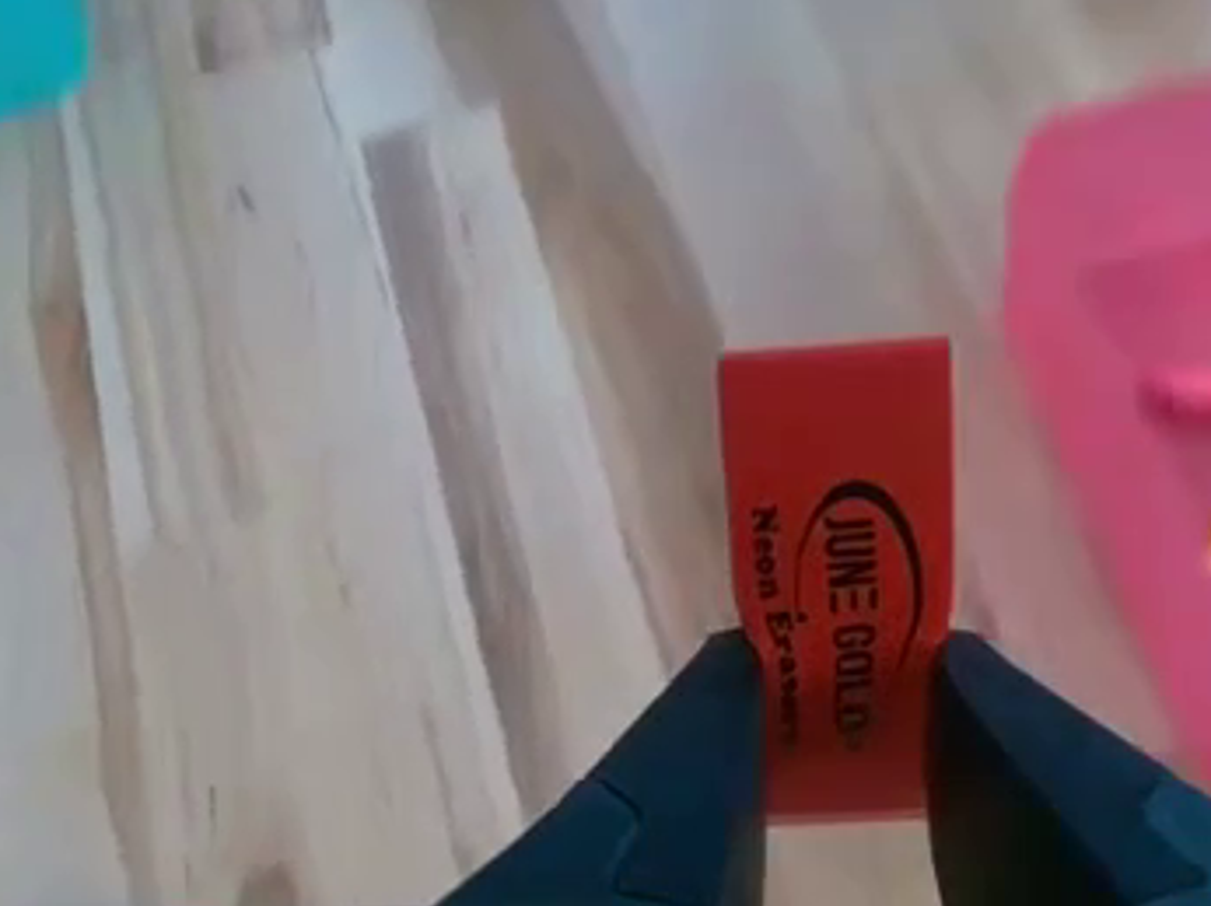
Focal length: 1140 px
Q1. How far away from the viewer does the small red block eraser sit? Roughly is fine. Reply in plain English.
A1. The small red block eraser lies at roughly 4 inches from the camera.

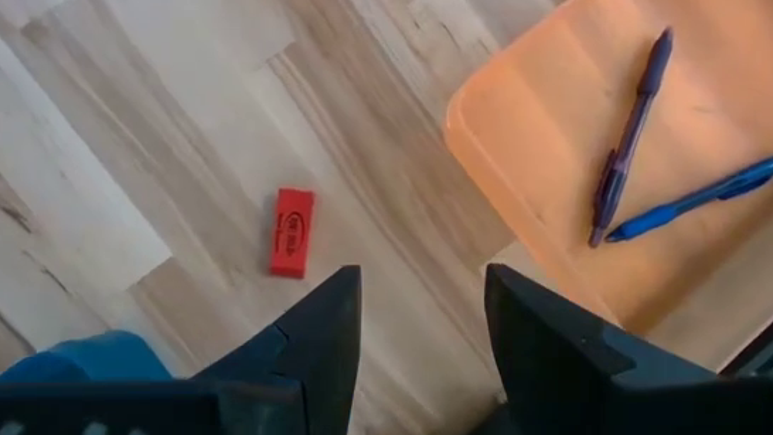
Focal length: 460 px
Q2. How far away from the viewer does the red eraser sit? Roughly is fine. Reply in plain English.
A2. The red eraser lies at roughly 10 inches from the camera.

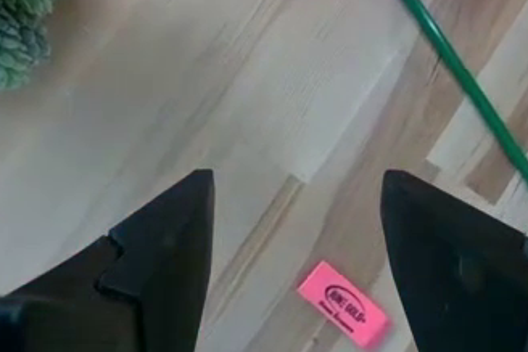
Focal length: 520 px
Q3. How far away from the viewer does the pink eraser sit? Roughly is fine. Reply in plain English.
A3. The pink eraser lies at roughly 10 inches from the camera.

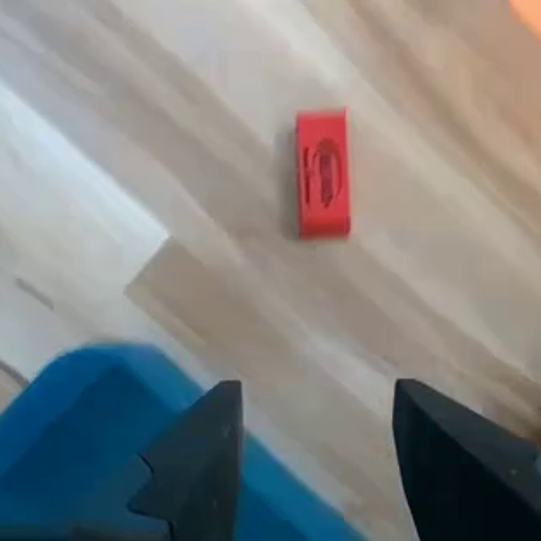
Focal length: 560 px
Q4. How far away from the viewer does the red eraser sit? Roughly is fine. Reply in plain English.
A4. The red eraser lies at roughly 9 inches from the camera.

